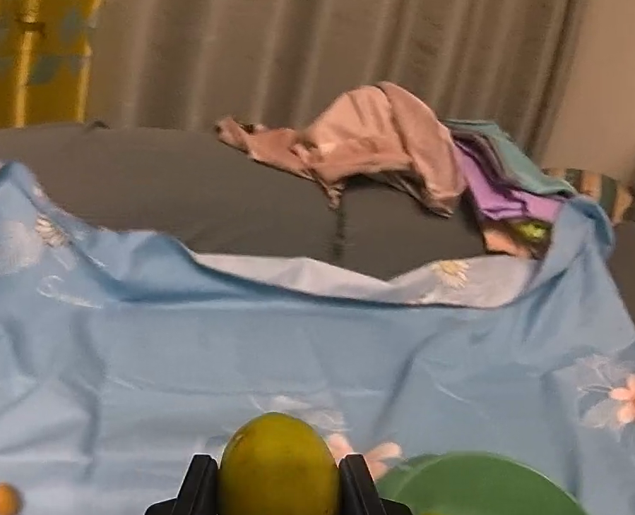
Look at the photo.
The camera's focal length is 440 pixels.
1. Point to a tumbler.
I don't see the tumbler anywhere in the frame.
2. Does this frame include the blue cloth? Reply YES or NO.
YES
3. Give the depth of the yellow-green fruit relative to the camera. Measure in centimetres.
The estimated depth of the yellow-green fruit from the camera is 9.2 cm.
